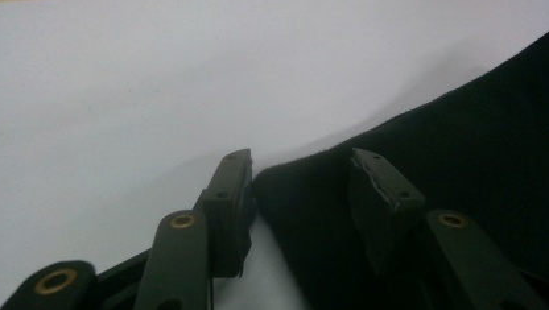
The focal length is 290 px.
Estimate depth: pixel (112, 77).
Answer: Somewhere near 12.6 centimetres.
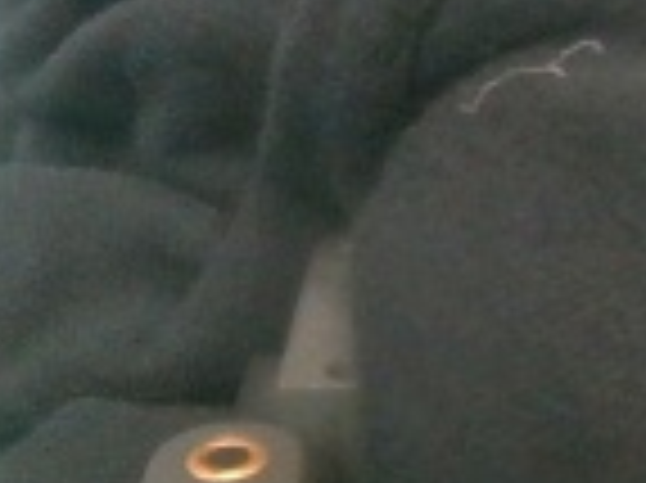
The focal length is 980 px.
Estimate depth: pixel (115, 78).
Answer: Somewhere near 13.6 centimetres.
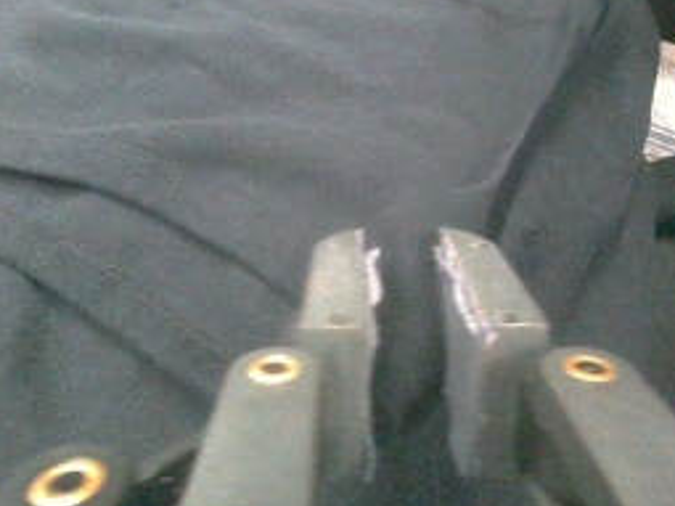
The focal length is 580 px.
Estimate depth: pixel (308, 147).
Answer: Somewhere near 19.1 centimetres.
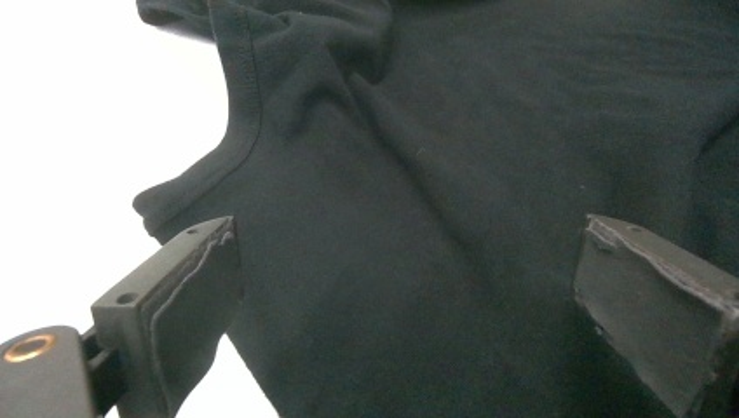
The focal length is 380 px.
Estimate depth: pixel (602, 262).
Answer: Somewhere near 8.6 centimetres.
